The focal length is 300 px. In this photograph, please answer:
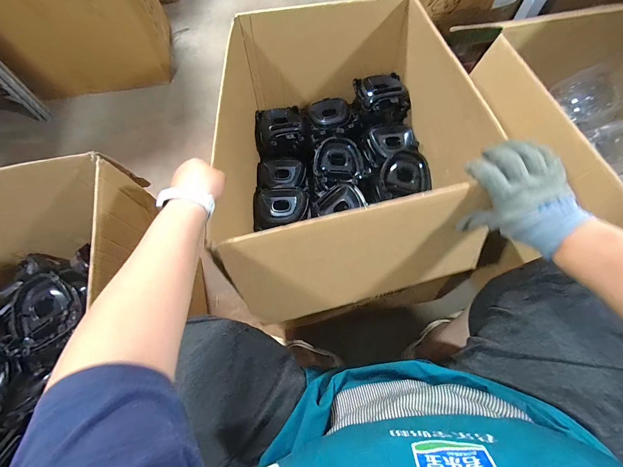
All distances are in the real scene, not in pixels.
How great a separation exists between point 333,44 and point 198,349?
31.09 inches

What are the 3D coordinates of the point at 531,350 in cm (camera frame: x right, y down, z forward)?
(31.1, 16.4, 41.7)

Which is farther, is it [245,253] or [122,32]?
[122,32]

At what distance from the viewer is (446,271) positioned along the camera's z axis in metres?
0.55

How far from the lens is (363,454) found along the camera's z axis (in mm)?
260

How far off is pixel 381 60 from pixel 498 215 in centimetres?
61.8

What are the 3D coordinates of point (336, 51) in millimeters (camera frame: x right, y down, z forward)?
(68, -493, 802)

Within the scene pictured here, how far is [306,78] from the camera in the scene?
85.0 centimetres

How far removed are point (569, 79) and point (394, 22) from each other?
1.526ft

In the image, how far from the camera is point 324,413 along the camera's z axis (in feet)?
1.37

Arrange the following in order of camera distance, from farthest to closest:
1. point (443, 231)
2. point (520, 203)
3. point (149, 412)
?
1. point (443, 231)
2. point (520, 203)
3. point (149, 412)

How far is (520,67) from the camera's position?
564 mm

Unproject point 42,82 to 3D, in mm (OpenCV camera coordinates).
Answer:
(-1037, -583, 1140)

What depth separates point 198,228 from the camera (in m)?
0.36

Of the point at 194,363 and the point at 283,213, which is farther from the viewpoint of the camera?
the point at 283,213

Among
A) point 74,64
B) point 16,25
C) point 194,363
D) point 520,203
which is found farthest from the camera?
point 74,64

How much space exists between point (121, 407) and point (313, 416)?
0.28m

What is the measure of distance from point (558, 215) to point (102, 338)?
507mm

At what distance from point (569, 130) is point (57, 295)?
3.271 feet

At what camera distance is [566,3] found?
1.01 meters

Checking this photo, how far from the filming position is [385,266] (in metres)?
0.50

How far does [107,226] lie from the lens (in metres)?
0.47

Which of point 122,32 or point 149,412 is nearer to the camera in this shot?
point 149,412
